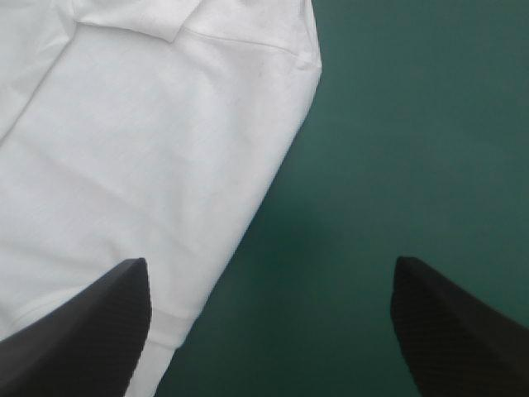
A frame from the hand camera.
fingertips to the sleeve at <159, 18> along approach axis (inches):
7
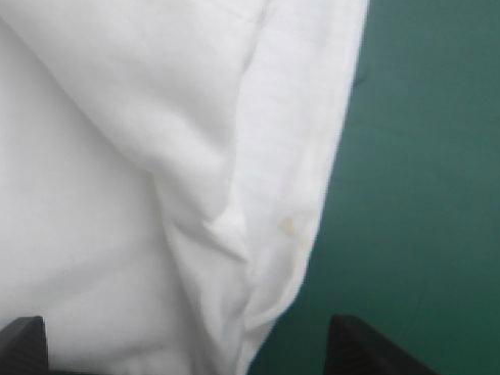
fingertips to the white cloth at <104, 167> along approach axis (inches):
1
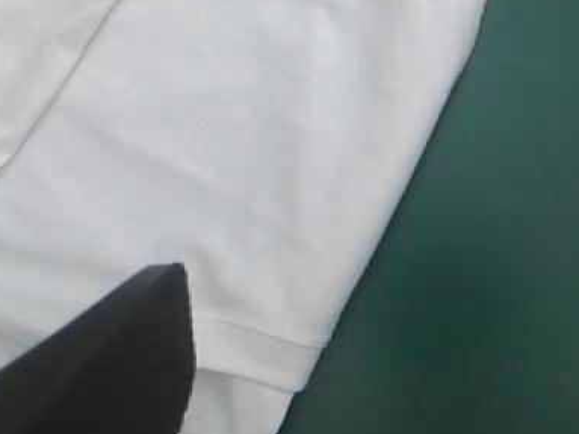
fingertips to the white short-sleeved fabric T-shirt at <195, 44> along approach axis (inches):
9
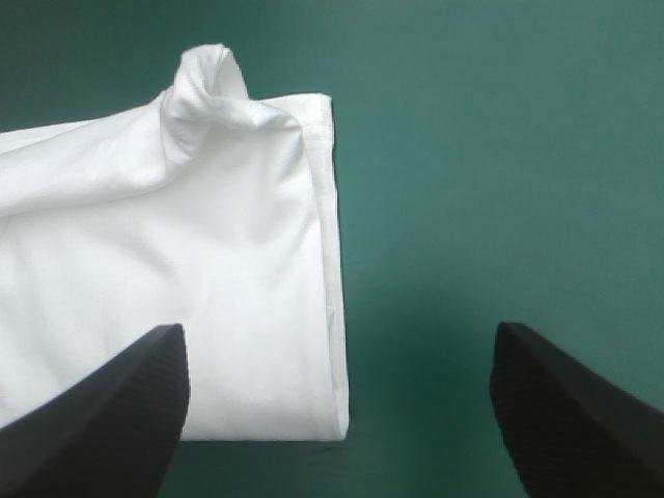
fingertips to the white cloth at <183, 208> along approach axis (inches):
5
